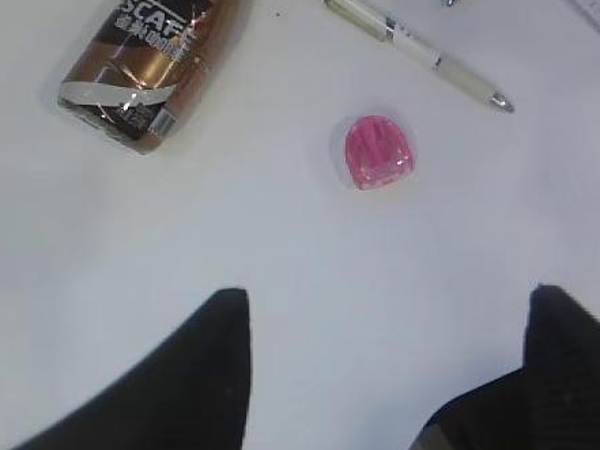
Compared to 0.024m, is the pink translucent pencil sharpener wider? yes
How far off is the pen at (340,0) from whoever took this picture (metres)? 0.405m
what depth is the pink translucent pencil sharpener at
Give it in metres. 0.387m
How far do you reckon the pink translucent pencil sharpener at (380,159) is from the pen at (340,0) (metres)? 0.101m
